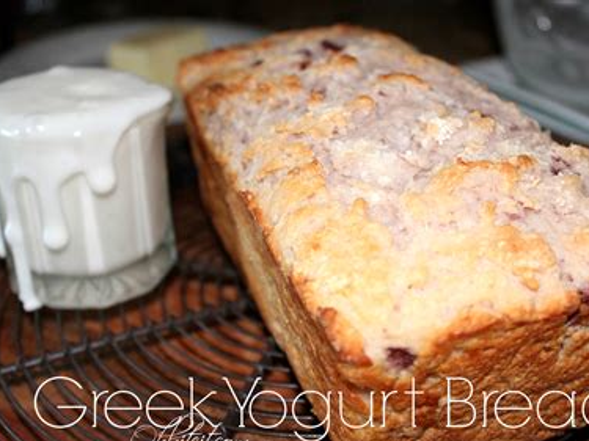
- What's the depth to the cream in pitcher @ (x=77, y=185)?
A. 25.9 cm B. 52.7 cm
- B
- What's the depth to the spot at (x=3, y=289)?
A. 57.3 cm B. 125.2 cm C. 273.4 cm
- A
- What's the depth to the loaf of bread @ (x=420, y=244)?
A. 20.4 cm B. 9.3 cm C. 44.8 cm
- C
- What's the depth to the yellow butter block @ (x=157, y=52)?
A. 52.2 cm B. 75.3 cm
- B
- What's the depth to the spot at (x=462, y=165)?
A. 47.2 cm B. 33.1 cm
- A
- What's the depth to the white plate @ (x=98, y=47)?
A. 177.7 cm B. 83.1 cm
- B
